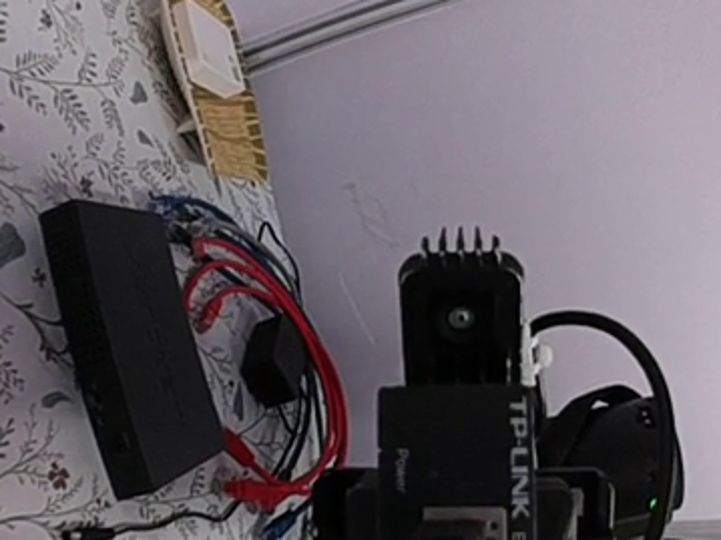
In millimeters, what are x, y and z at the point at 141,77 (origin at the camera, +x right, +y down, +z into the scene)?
(-177, -153, 517)

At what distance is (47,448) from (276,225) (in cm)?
46.6

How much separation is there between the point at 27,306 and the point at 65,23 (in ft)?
0.688

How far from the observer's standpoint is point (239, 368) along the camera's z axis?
541mm

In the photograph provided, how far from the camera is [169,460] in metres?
0.358

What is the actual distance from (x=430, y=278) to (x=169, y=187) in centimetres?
37.8

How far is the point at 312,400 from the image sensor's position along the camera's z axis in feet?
2.006

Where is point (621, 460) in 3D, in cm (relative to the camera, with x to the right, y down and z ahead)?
(11.1, 8.2, 27.0)

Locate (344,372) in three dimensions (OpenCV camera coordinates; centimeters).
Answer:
(-1.9, 11.9, 79.2)

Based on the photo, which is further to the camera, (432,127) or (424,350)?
(432,127)

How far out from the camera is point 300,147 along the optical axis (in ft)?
2.763

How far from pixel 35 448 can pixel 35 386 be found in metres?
0.032

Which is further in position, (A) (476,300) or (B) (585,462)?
(B) (585,462)

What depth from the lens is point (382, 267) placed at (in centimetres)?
79.7

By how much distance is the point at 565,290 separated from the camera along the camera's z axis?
745 millimetres

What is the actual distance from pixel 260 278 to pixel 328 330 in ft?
0.720

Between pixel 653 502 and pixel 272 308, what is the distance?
0.413 metres

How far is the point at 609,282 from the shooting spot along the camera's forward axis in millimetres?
733

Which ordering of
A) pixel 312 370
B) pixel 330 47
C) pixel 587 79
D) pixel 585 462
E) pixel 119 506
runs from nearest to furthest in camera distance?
pixel 585 462
pixel 119 506
pixel 312 370
pixel 587 79
pixel 330 47

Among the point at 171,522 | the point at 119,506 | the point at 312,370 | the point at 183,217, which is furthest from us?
the point at 312,370

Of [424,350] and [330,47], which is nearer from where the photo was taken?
[424,350]

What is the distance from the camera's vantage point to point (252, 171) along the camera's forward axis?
63.6 cm

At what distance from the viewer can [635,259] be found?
28.70 inches
